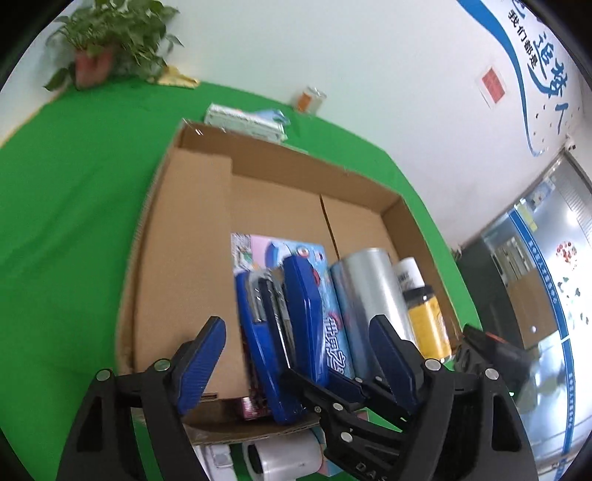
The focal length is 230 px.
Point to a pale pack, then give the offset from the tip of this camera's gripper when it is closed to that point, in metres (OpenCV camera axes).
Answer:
[244,122], offset (-0.115, -0.332, 0.304)

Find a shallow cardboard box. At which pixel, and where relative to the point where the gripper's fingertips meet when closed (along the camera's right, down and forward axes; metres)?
(185, 237), offset (-0.097, -0.051, 0.053)

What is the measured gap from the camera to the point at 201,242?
0.19 m

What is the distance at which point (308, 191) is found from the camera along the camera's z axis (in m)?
0.42

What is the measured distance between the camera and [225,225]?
0.696ft

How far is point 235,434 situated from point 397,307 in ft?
0.68

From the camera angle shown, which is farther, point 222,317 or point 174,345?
point 222,317

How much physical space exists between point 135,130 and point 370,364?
55.1cm

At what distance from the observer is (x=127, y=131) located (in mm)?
306

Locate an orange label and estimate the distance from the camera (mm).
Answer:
(307, 98), 661 mm

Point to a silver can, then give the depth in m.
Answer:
(374, 300), 0.239 m

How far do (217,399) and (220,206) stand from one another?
0.18 meters

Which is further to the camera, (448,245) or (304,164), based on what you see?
(448,245)

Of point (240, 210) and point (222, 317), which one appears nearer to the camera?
point (222, 317)

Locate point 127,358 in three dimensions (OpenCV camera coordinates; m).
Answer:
(-0.113, 0.069, 0.110)

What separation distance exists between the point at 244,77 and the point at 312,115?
0.30 m

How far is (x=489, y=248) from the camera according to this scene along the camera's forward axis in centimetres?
194.8

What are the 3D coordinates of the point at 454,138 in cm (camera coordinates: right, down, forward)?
(90.0, -67.2, 93.6)

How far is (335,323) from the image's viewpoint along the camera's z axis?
247mm

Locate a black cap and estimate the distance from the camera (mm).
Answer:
(418,295), 276 mm

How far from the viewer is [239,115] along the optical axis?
1.413 feet

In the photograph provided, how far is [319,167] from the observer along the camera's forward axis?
0.37 m

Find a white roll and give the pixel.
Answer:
[285, 455]
